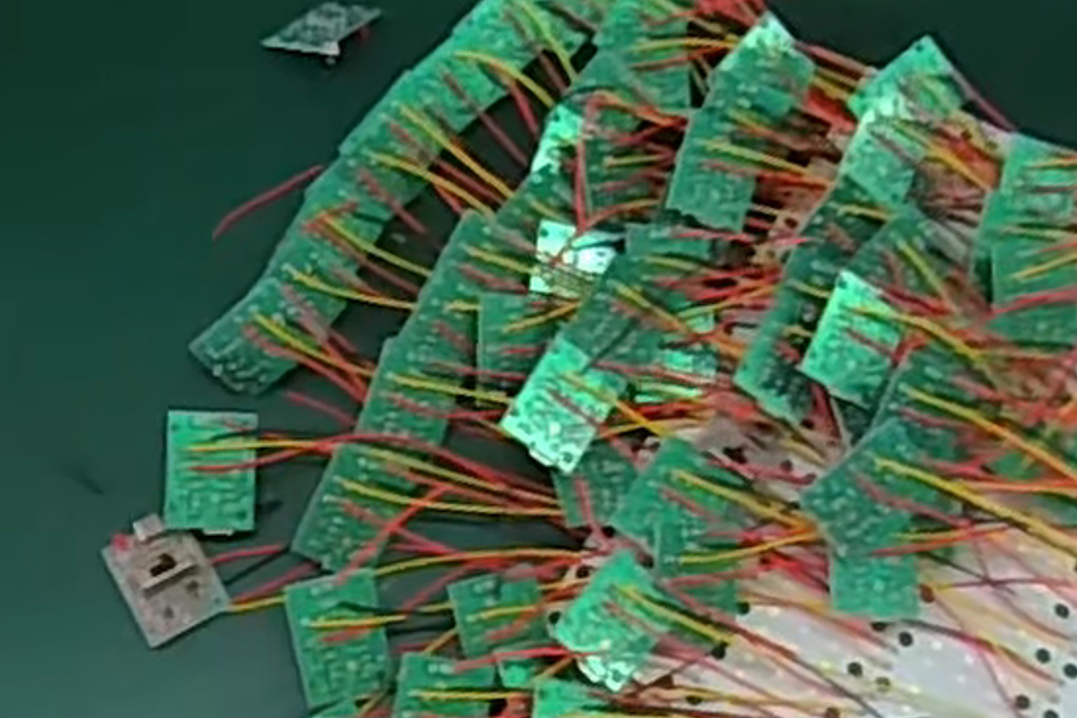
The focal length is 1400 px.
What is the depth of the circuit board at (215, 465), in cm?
41.7
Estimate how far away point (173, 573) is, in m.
0.404
